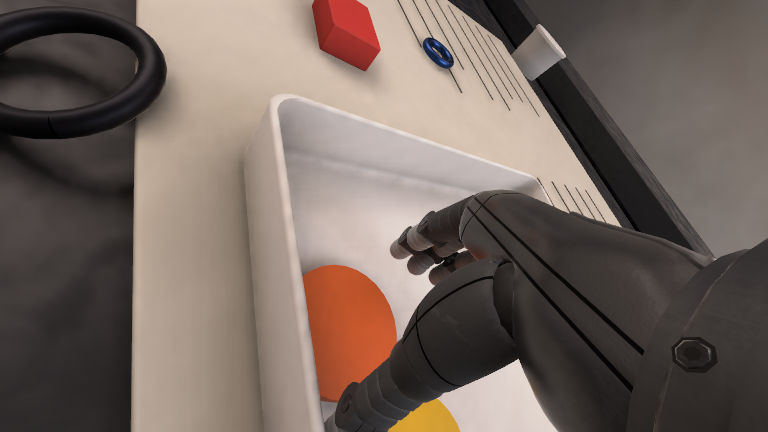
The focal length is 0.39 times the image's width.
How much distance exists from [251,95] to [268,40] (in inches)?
2.97

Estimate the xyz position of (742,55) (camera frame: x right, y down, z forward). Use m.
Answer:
(1.724, -0.772, 1.534)

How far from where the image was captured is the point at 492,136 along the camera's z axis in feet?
1.574

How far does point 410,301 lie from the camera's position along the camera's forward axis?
0.697ft

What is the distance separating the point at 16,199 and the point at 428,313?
191 millimetres

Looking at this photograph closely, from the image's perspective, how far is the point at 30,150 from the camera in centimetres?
15.6

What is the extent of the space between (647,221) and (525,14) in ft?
3.044

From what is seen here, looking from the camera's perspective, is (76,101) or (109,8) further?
(109,8)

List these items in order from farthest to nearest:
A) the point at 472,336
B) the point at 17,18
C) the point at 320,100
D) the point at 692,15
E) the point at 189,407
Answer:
1. the point at 692,15
2. the point at 320,100
3. the point at 17,18
4. the point at 189,407
5. the point at 472,336

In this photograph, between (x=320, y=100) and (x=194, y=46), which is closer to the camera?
(x=194, y=46)

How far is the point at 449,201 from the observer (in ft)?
0.999

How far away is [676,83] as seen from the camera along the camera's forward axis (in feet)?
5.613

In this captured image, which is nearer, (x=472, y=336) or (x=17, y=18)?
(x=472, y=336)

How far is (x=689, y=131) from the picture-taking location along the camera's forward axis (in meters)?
1.666

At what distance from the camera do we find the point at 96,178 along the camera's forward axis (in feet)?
0.548

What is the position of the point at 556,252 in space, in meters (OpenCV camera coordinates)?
(0.035, 0.007, 0.064)

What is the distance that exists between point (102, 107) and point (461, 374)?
0.630ft

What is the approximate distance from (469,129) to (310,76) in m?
0.242

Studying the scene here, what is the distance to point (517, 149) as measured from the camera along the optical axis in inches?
20.50

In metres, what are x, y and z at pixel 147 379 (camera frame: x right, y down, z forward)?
(-0.089, 0.062, 0.121)

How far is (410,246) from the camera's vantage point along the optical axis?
16.5 cm

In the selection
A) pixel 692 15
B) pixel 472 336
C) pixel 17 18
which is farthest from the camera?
pixel 692 15

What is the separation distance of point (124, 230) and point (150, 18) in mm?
142
